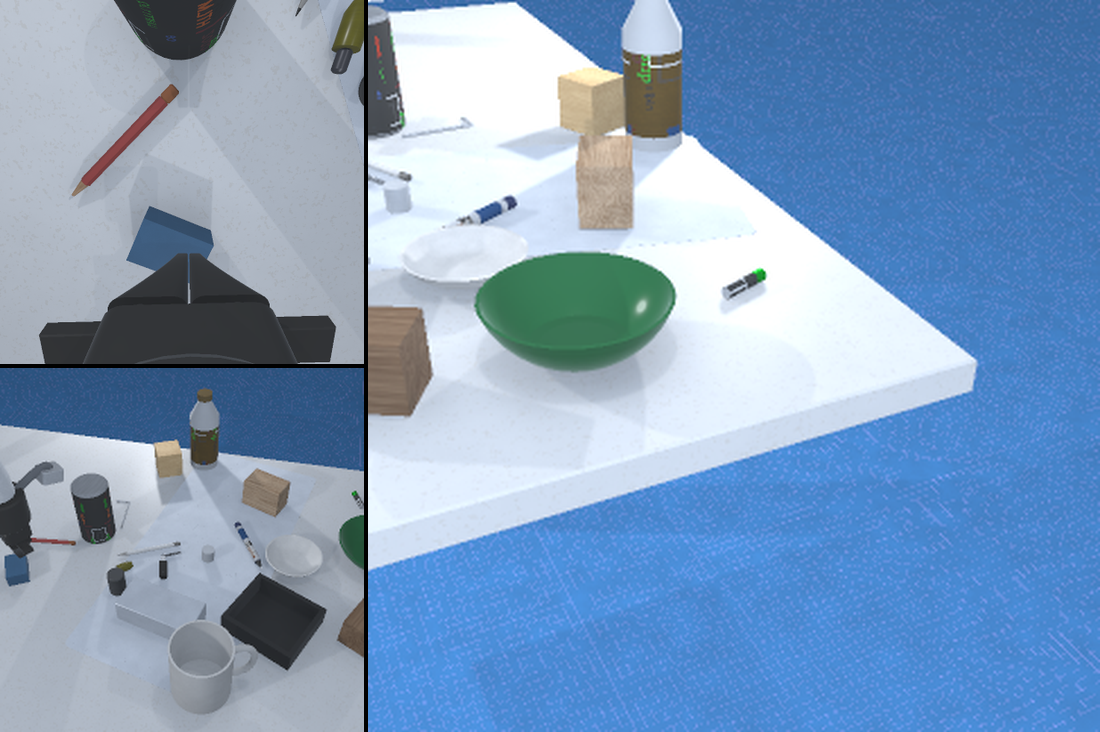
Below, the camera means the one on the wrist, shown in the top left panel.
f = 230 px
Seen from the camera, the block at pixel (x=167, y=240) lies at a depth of 16.3 cm.
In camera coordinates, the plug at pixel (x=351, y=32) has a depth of 13.0 cm.
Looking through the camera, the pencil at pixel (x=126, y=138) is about 16.0 cm away.
